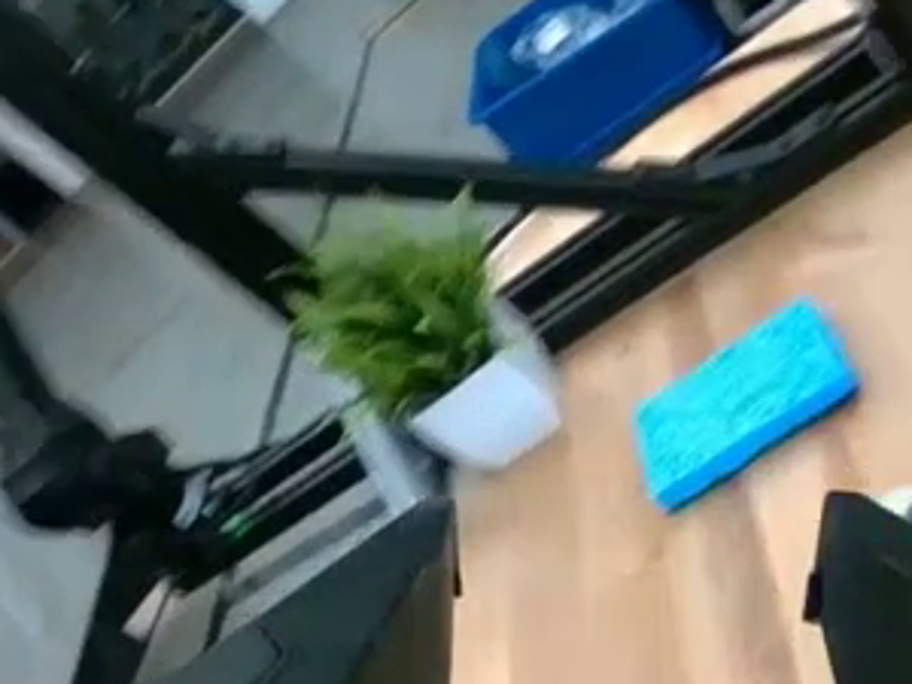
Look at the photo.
* **estimated depth of the blue sponge:** 43.9cm
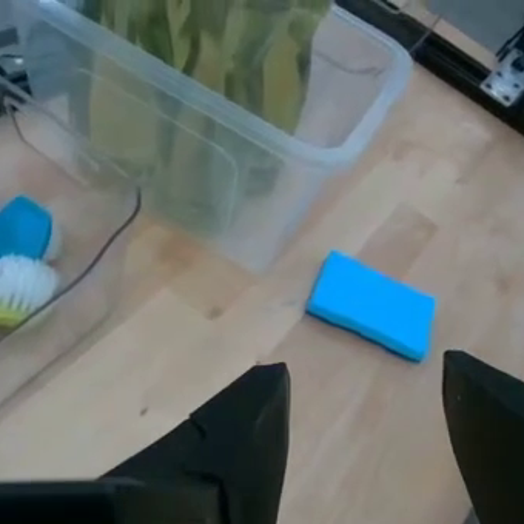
* **estimated depth of the blue sponge @ column 361, row 301:** 40.9cm
